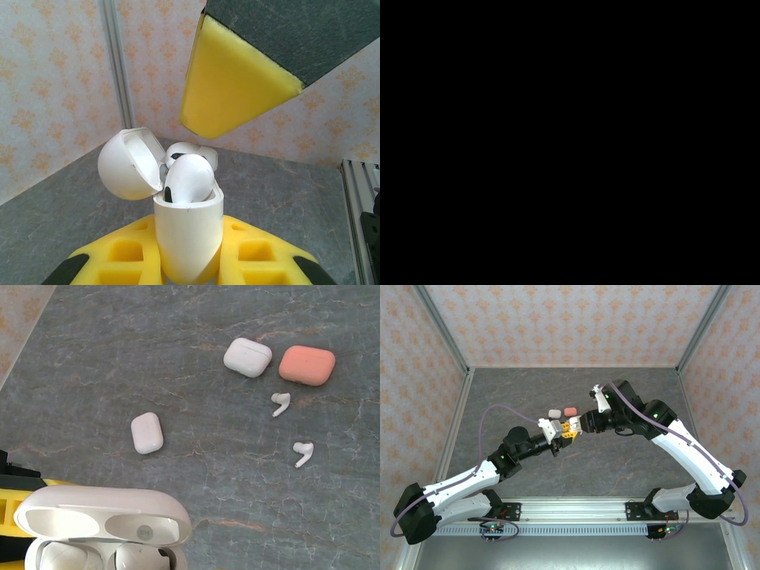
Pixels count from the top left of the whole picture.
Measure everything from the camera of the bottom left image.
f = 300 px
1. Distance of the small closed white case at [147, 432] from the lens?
Around 44 centimetres.
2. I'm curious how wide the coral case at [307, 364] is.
Around 6 centimetres.
